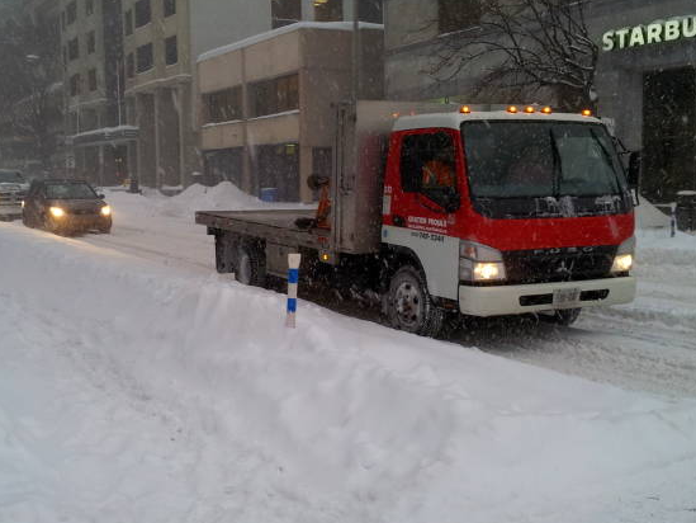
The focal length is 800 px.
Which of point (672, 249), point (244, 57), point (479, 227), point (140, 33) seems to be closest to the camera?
point (479, 227)

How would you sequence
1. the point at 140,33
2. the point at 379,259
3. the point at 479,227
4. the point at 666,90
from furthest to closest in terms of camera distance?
1. the point at 140,33
2. the point at 666,90
3. the point at 379,259
4. the point at 479,227

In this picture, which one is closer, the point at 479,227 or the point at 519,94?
the point at 479,227

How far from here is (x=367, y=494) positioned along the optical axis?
4.77m

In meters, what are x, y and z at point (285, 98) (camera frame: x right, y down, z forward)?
(-3.19, -8.34, 40.74)

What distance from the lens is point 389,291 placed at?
9.44 m

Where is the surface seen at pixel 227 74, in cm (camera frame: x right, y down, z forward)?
(-688, -1067, 4524)

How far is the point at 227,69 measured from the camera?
148ft

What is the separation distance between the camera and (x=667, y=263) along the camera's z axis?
52.2ft

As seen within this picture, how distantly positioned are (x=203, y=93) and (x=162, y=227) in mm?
25256

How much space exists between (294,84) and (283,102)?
59.9 inches

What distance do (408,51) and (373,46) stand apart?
35.7 feet

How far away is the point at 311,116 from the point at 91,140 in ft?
108

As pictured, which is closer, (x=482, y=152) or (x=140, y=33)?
(x=482, y=152)

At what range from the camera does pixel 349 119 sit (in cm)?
937

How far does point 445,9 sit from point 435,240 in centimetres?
2392

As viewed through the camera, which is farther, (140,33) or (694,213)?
(140,33)

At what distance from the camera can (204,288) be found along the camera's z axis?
869cm

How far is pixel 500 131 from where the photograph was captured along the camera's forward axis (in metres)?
8.52

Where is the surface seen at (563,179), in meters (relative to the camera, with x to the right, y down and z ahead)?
(2.25, -0.86, 8.54)

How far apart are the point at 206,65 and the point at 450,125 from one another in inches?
1637

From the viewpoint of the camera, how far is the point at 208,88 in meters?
47.5

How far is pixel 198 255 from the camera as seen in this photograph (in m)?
17.1
